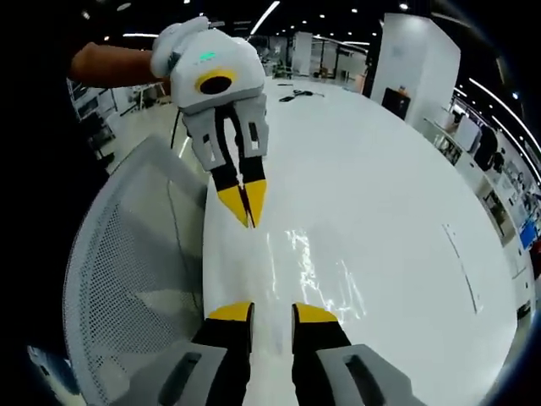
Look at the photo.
Estimate depth: the spot at pixel (232, 153). 17.2 in.
At what distance from the camera does the counter at (397, 186) appear? 15.5 in.
please estimate depth for the bag at (317, 271) 10.1 in.
If I'm looking through this camera, how far away is the spot at pixel (237, 259)? 10.5 in.
Which is closer to the camera if you compare the spot at pixel (362, 282) and the spot at pixel (283, 73)? The spot at pixel (362, 282).
